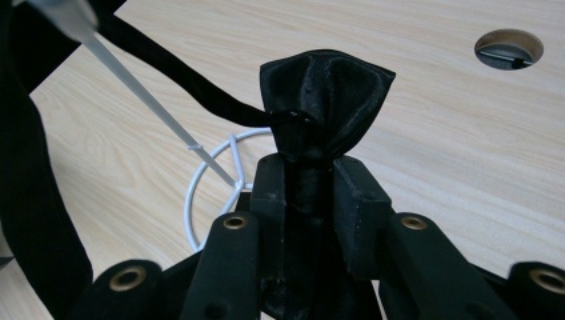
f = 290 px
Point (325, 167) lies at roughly 0.097 m from the camera.
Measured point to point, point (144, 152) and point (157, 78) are 0.110 m apart.
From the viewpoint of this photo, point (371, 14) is 0.314 m away.
